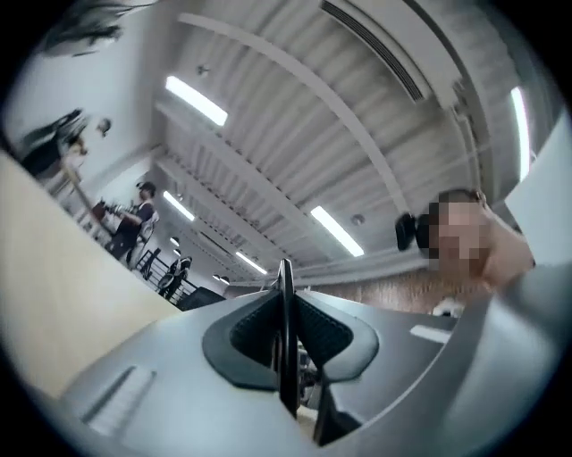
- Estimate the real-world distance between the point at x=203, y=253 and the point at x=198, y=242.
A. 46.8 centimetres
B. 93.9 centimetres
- A
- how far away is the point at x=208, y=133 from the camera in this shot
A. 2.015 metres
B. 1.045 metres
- A
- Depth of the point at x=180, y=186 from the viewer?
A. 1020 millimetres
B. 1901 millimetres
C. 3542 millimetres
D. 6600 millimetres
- C
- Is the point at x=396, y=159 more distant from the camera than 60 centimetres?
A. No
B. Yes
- B
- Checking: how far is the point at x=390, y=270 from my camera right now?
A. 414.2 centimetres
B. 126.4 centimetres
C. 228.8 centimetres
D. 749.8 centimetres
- C
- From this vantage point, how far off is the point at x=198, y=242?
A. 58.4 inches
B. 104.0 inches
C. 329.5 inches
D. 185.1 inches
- D
